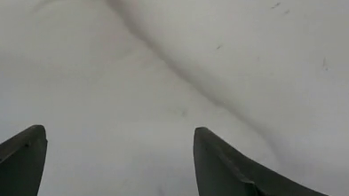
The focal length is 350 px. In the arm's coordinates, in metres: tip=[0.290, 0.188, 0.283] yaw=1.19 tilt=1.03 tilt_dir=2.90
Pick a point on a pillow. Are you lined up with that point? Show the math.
Pillow: at (18, 56)
Spot straight below the gripper: (159, 136)
Gap right in the image ≈ -0.102 m
Gap up in the image ≈ 0.058 m
Image right, in the arm's axes = (cos(yaw), sin(yaw)) = (cos(1.19), sin(1.19)) = (0.372, 0.928)
Image up, in the arm's axes = (-sin(yaw), cos(yaw)) = (-0.928, 0.372)
Move = gap right × image right + gap up × image up = -0.102 × (0.372, 0.928) + 0.058 × (-0.928, 0.372) = (-0.092, -0.073) m
New position = tip + move = (0.290, 0.188) + (-0.092, -0.073) = (0.198, 0.115) m
Length of the move = √((-0.092)² + (-0.073)²) = 0.117 m
Lined up (within 0.02 m)? 0.117 ≥ 0.02, so no
